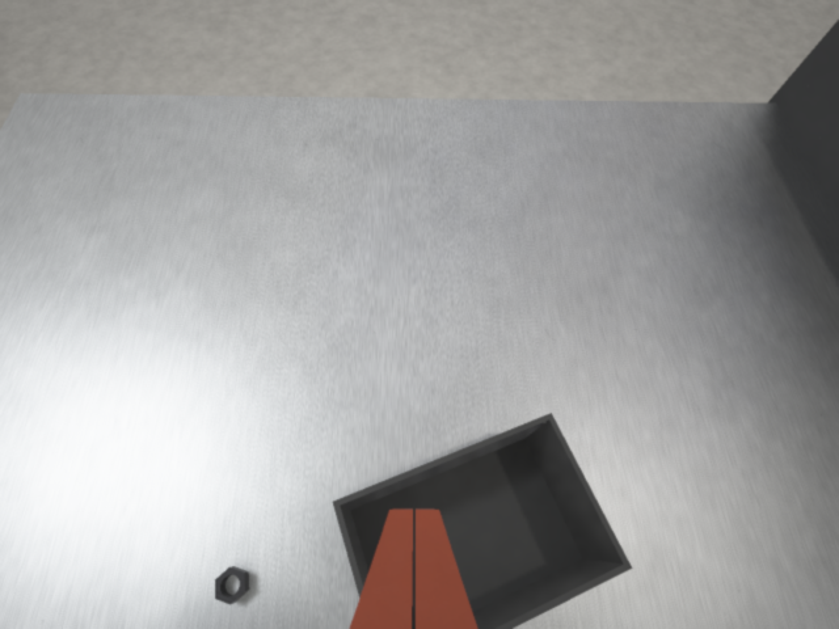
lateral gap from the jaws to the bin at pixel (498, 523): right: 2.4 in
the nut side-to-side offset from the fingertips: left: 5.1 in
claw alignment to the spot at pixel (505, 181): right: 3.8 in; up: 3.1 in
TCP advance needed to reach the bin: 6.2 in
the spot at pixel (669, 434) L-R distance from jaws: right: 8.1 in
the nut forward offset from fingertips along the tool axis: 4.9 in
fingertips to the spot at pixel (505, 181) along approach axis: 15.6 in
